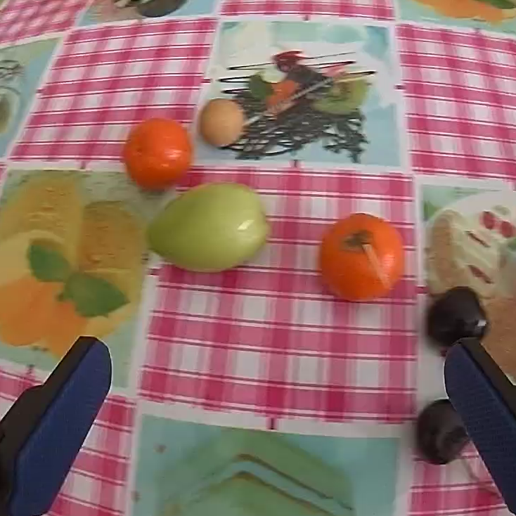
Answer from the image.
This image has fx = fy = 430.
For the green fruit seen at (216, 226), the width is 5.2 cm.
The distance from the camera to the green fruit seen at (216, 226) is 17.8 cm.
